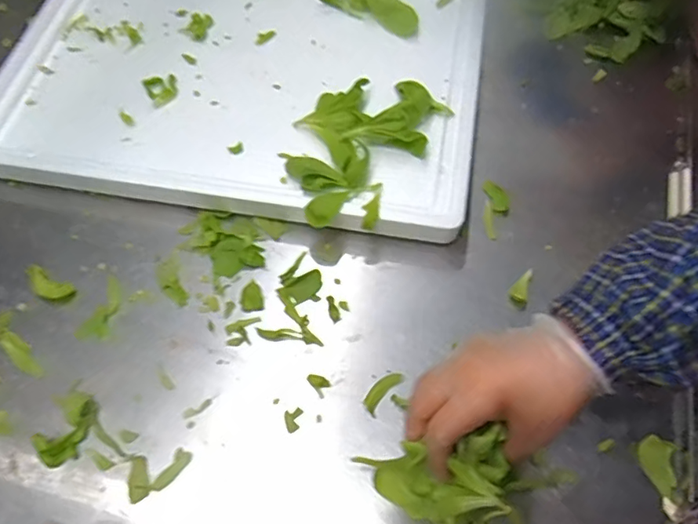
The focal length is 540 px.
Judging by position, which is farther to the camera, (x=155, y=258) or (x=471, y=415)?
(x=155, y=258)

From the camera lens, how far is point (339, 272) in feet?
1.75

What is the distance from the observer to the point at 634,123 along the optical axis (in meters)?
0.62

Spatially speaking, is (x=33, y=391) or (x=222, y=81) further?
(x=222, y=81)

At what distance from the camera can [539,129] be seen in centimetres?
60.9

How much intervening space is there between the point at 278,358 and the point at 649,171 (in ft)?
1.45

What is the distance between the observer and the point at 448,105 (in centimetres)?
59.4

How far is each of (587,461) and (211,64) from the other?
0.57m

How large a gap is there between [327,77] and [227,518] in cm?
46.7

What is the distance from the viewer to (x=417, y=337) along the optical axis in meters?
0.51

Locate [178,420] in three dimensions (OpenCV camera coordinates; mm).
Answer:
(-148, 138, 470)

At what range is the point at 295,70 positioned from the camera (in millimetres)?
633

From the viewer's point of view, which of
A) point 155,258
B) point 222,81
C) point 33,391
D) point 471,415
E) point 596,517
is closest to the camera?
point 471,415

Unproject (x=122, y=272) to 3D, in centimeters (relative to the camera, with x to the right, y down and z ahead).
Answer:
(-22.5, 1.1, 53.8)

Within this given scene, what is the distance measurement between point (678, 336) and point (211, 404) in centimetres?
36.1

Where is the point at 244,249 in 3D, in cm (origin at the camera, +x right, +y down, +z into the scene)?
(-10.3, -1.2, 53.2)

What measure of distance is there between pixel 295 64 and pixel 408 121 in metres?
0.17

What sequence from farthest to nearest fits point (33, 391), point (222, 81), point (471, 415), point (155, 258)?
point (222, 81)
point (155, 258)
point (33, 391)
point (471, 415)

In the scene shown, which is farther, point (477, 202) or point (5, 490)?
point (477, 202)

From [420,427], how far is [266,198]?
26.8cm

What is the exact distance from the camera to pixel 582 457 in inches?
17.64

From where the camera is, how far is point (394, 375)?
0.48 metres

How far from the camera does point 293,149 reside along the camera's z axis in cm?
57.7
